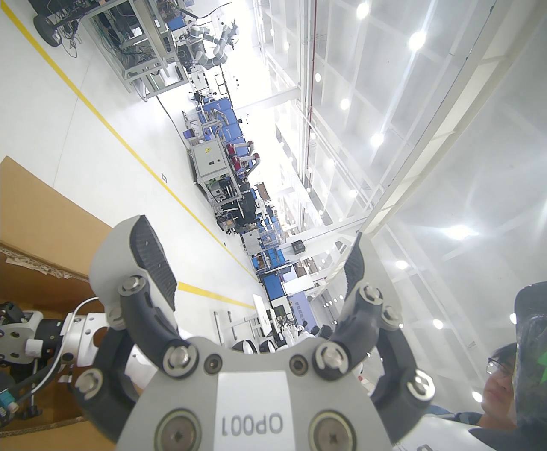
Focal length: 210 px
Depth estimate for the spot at pixel 155,49, please. Roughly is fine. -> About 2.5 m from the camera.
Tell me the distance from the viewpoint to the spot at pixel 104,184. Roughly is fine. -> The depth is 1.7 m.
Depth check: is the spot at pixel 416,71 in front of the spot at pixel 182,293 from the camera's point of view? Return a boolean. -> False
How far back from the lens is the spot at pixel 373,177? Roughly is fine. -> About 6.5 m.
